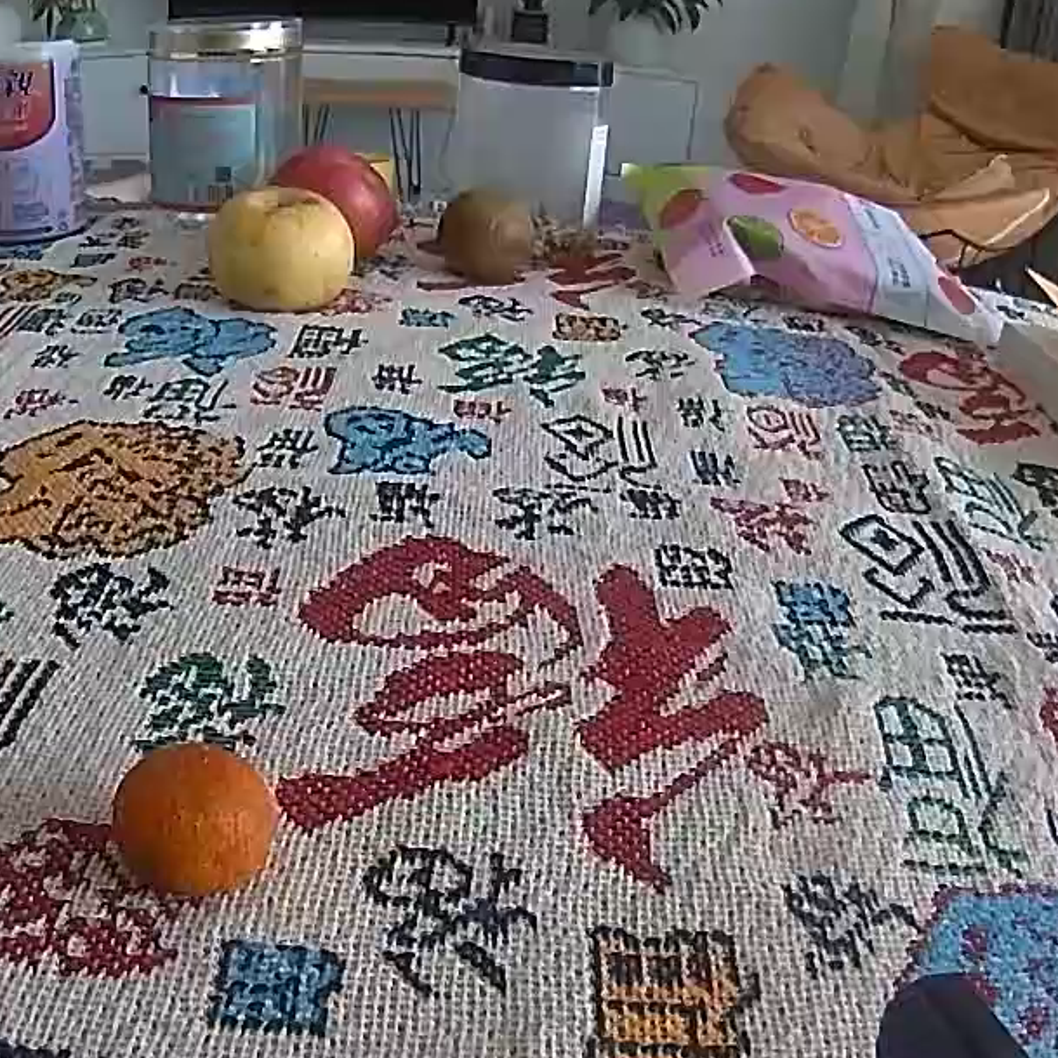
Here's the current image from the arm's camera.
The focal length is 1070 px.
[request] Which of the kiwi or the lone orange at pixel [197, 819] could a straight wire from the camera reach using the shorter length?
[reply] The lone orange
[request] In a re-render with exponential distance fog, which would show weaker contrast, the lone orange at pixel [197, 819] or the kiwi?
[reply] The kiwi
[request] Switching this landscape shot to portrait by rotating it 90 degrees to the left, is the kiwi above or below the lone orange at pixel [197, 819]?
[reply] Above
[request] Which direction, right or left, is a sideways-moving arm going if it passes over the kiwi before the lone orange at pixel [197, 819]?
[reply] Left
